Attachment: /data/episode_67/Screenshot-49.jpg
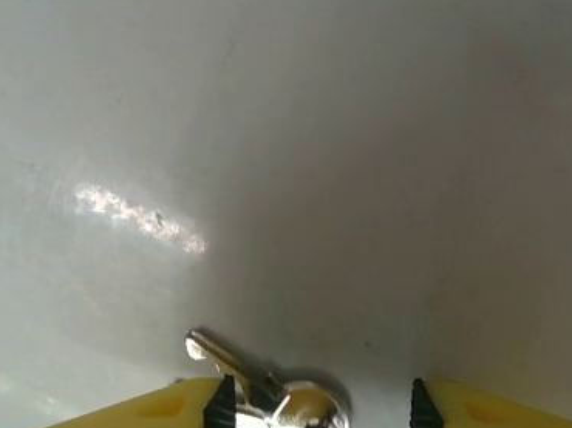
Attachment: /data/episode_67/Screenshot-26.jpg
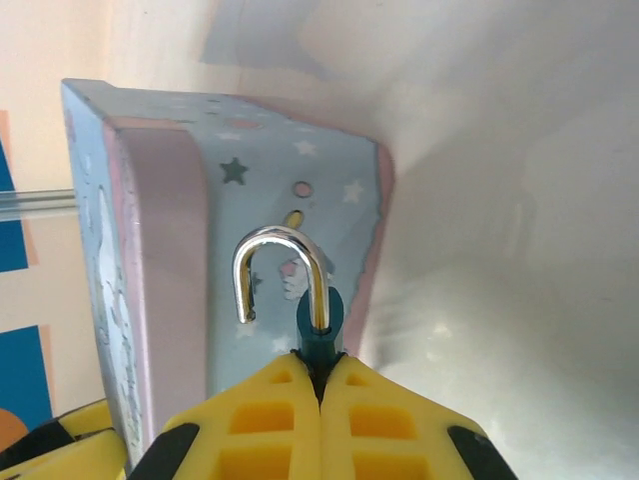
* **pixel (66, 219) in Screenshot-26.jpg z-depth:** 782mm
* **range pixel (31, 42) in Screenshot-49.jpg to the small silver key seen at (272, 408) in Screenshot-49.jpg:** 69mm
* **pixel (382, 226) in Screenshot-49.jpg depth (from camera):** 88mm
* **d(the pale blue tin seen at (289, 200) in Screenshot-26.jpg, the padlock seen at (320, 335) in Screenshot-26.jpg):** 35mm
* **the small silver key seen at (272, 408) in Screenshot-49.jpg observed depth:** 102mm
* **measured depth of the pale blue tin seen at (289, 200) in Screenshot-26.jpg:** 101mm
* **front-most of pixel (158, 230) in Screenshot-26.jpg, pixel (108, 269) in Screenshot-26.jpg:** pixel (158, 230) in Screenshot-26.jpg
